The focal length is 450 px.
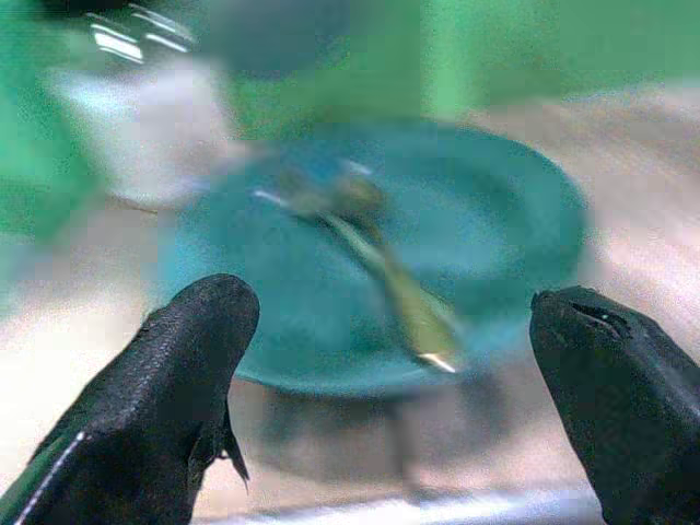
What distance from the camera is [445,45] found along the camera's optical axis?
0.358 metres

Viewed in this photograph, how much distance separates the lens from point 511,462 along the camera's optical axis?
159mm

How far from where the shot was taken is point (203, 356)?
0.075 meters

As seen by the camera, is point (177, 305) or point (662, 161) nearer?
point (177, 305)

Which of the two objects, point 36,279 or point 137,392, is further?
point 36,279

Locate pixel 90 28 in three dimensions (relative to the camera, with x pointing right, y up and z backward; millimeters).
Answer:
(-150, 134, -253)

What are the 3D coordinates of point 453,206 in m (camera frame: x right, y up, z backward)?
(0.060, 0.035, -0.267)

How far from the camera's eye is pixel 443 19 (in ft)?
1.135

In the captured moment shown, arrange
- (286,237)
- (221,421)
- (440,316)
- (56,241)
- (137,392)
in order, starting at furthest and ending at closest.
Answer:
(56,241), (286,237), (440,316), (221,421), (137,392)

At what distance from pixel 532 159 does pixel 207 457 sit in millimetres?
236

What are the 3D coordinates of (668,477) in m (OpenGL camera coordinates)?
(0.044, -0.029, -0.061)

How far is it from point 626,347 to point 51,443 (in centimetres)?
8.2

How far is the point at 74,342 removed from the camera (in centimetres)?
23.7

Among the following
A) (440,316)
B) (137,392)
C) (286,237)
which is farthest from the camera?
(286,237)

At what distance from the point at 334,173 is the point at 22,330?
206 mm

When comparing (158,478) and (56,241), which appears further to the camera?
(56,241)

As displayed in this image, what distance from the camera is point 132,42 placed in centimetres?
26.8

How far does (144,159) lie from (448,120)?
247mm

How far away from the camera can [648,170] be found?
0.922 ft

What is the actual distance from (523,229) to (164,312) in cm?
19.8

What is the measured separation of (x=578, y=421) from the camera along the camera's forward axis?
0.082 m

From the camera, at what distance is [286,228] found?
0.266 meters

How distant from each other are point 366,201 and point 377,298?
77mm
